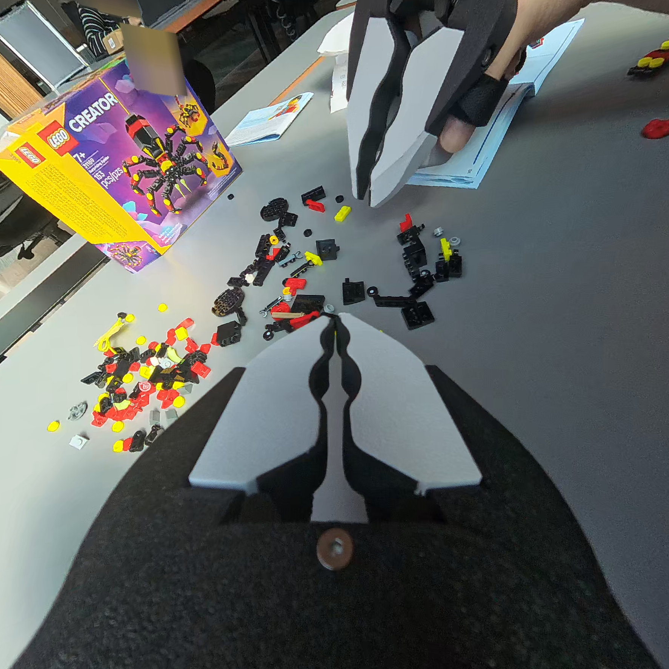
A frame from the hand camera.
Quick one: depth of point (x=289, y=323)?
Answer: 22.7 centimeters
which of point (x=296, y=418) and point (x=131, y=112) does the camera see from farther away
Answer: point (x=131, y=112)
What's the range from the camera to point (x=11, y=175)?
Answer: 27.4 centimeters
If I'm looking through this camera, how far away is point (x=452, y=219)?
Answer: 23.4 centimeters
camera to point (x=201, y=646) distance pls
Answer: 3.9 centimeters
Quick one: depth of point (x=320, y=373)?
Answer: 9.7 centimeters
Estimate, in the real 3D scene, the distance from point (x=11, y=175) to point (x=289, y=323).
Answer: 28.5 centimeters
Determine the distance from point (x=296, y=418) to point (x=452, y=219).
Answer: 21.6 centimeters
